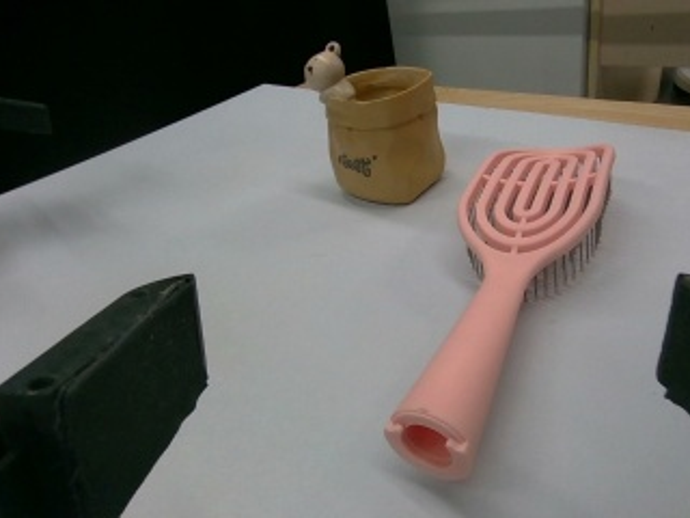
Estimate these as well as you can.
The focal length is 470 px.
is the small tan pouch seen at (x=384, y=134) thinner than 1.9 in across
No.
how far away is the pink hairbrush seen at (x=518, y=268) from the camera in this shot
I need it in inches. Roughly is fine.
8 in or so.
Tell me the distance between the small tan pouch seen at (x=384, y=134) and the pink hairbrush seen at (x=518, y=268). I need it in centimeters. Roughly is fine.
~14 cm
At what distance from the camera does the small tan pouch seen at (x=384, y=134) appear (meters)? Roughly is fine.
I'd estimate 0.30 m.
